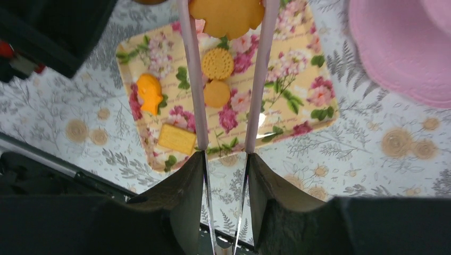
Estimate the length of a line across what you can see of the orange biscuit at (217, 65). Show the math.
Physical size ~ 4.6 cm
Edge pixels: (217, 48), (217, 79)
Size in pixels = 79 - 48 = 31 px
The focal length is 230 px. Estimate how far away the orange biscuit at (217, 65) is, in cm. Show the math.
Distance = focal length * physical size / size in pixels = 230 * 4.6 / 31 = 34.1 cm
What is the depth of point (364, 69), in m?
0.34
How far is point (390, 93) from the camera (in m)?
0.34
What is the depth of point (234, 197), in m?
0.36
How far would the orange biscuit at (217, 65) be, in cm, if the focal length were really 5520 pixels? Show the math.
Distance = focal length * physical size / size in pixels = 5520 * 4.6 / 31 = 819.1 cm
